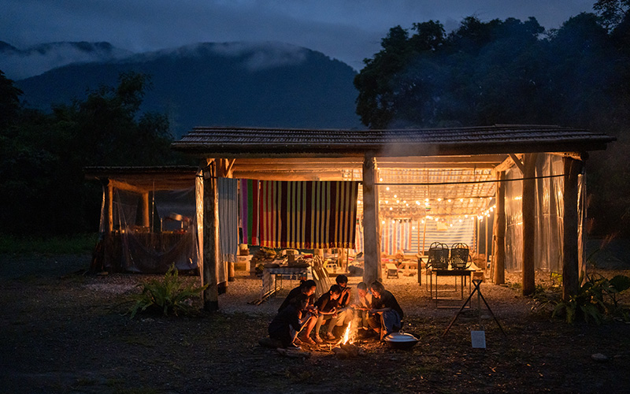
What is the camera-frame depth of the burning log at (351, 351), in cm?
689.8
